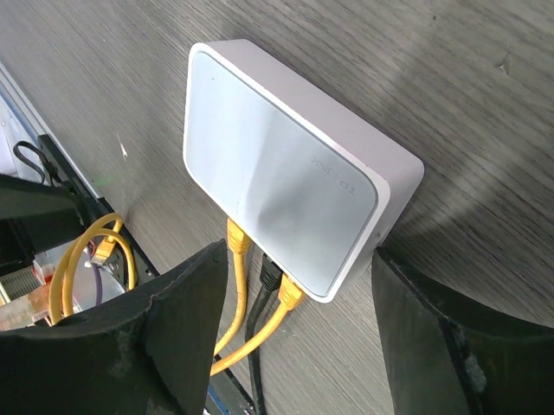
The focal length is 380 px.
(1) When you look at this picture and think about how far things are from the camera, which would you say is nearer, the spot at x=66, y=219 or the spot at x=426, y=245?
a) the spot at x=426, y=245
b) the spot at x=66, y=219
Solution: a)
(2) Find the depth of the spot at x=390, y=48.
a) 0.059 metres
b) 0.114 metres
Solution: b)
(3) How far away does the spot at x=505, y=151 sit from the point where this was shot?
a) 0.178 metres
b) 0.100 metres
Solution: b)
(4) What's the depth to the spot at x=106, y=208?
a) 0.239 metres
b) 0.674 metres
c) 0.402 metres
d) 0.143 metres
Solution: c)
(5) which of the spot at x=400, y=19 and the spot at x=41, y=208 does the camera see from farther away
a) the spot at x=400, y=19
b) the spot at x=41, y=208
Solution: b)
